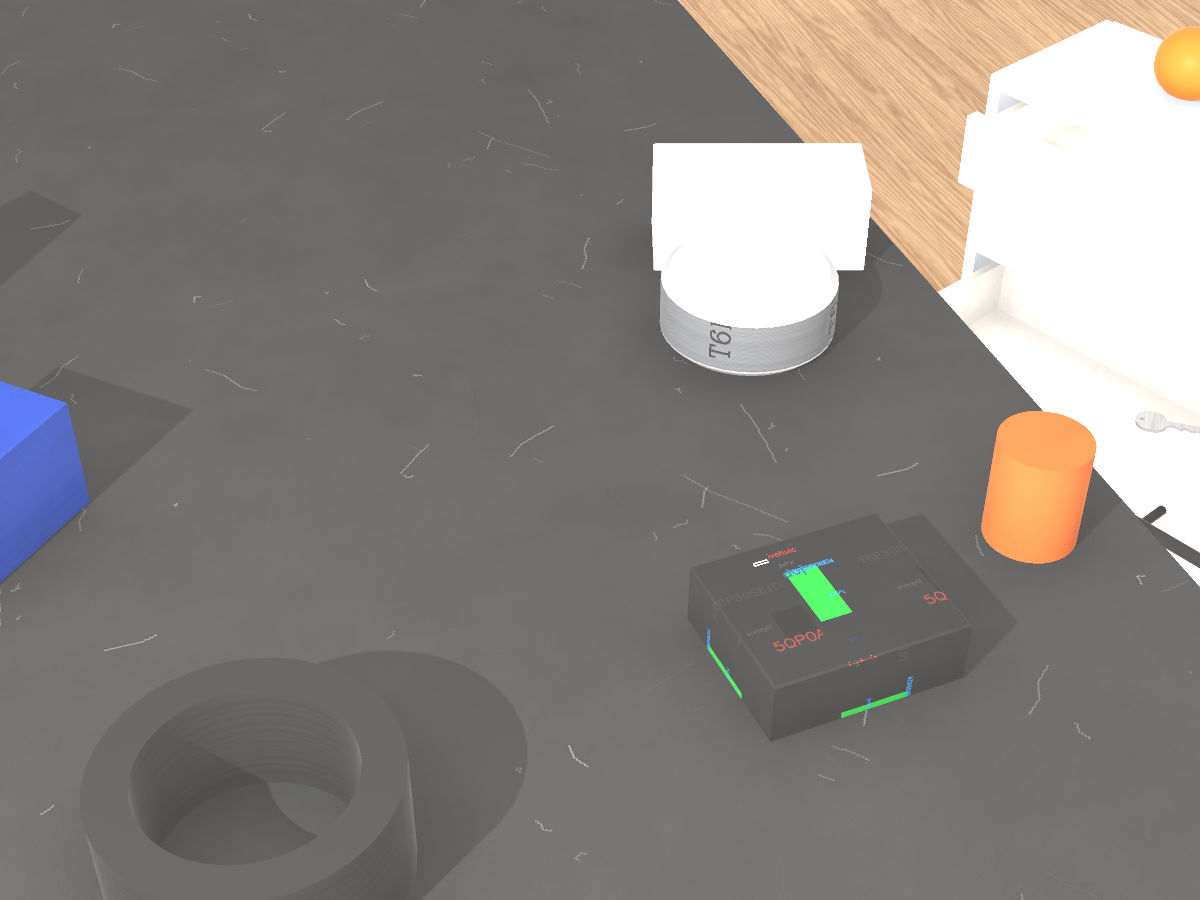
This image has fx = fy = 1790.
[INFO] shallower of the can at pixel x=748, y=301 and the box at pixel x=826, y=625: The box
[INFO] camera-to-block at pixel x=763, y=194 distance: 88.7 cm
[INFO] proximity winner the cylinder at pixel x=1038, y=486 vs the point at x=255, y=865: The point at x=255, y=865
